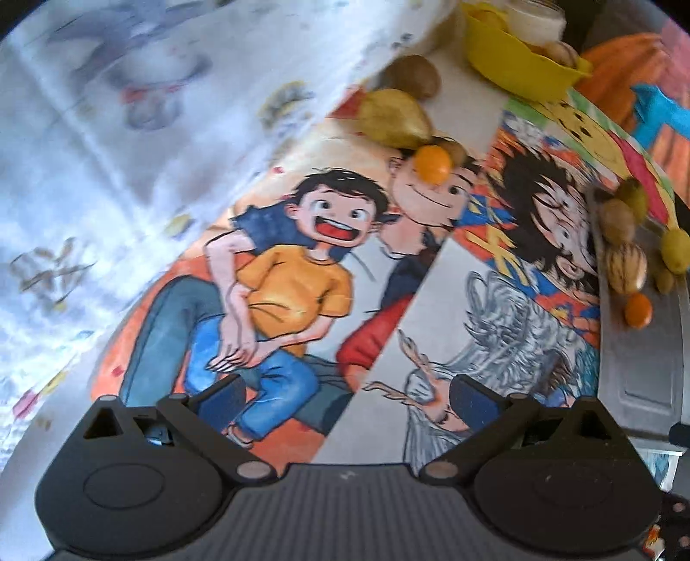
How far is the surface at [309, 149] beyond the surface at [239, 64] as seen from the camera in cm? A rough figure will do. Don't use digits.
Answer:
sixteen centimetres
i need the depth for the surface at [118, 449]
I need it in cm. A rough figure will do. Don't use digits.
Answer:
five centimetres
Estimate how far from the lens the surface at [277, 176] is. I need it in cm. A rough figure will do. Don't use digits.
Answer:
twenty-four centimetres
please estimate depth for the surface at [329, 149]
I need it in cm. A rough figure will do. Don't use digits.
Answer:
twenty-six centimetres
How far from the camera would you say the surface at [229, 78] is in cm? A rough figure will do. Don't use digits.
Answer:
ten centimetres
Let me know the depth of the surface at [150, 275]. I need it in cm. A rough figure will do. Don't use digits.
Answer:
fourteen centimetres
